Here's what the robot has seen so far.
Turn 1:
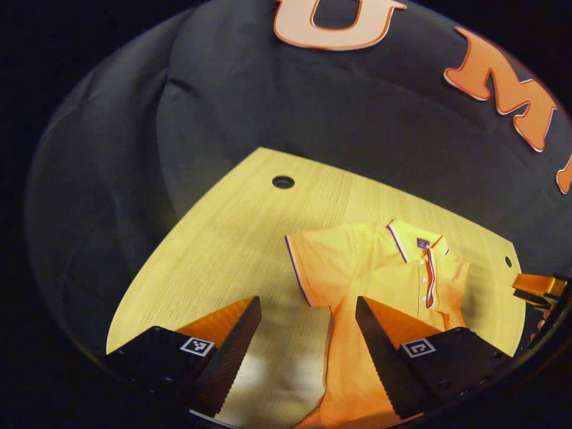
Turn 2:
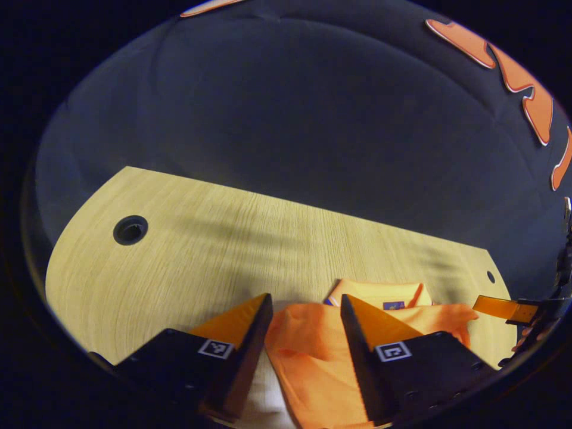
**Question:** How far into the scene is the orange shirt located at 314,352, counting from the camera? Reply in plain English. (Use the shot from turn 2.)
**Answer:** The z-distance from the camera to the orange shirt located at 314,352 is 5.2 inches.

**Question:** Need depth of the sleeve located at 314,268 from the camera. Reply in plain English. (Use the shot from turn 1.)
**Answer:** The distance from the camera to the sleeve located at 314,268 is 12.3 inches.

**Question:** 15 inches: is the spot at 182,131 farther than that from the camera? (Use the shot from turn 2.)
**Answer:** No

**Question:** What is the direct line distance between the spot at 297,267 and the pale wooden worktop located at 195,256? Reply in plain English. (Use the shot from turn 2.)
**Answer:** The segment joining the spot at 297,267 and the pale wooden worktop located at 195,256 has a length of 4.8 inches.

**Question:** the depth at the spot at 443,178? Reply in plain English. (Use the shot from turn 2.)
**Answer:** The distance from the camera to the spot at 443,178 comes out to 8.6 inches.

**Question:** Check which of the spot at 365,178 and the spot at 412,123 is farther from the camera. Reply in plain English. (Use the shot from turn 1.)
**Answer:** Between the spot at 412,123 and the spot at 365,178, the one that lies farther from the camera is the spot at 365,178.

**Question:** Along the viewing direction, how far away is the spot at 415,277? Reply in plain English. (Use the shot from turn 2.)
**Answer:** The distance from the camera to the spot at 415,277 comes out to 9.2 inches.

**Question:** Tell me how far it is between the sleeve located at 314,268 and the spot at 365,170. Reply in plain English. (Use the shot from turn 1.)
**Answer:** Measured point to point, the sleeve located at 314,268 and the spot at 365,170 are 13.8 inches apart.

